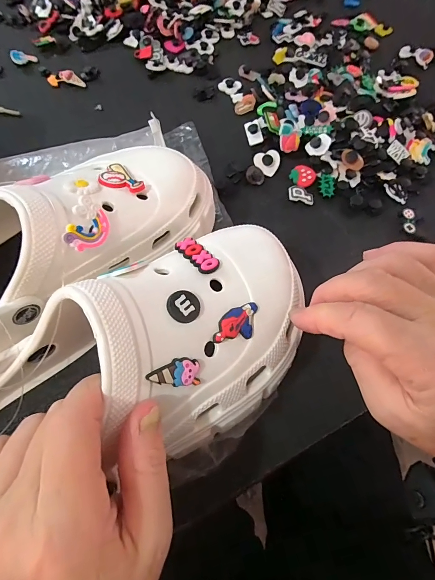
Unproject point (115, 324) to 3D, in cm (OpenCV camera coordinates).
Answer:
(-4.7, 1.6, 15.1)

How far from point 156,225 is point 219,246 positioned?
0.05 meters

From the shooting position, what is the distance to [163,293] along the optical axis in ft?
0.58

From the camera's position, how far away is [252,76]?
1.363ft

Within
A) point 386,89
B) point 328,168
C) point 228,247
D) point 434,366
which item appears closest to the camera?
point 434,366

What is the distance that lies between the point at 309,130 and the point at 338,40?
196 millimetres

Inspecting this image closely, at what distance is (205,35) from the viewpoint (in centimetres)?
44.8

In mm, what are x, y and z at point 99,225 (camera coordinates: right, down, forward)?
(-71, -39, 196)

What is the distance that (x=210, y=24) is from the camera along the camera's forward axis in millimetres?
453

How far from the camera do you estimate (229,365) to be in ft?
0.59

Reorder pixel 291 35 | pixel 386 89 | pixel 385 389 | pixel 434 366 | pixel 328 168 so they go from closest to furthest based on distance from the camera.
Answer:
pixel 434 366 → pixel 385 389 → pixel 328 168 → pixel 386 89 → pixel 291 35

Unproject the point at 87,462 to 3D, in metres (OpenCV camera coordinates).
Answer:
(-0.050, 0.067, 0.126)

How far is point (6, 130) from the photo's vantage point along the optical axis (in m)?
0.36

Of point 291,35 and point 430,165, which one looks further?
point 291,35

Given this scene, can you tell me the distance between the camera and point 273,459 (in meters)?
0.24

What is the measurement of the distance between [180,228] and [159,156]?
5.6 centimetres

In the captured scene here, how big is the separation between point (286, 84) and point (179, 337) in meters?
0.36

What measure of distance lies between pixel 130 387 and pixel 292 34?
520 mm

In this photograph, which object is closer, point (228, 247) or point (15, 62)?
point (228, 247)

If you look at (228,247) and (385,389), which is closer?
(385,389)

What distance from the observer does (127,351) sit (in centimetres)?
15.1

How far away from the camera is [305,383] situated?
0.841 feet

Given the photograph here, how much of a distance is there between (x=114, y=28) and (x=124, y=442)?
0.52m
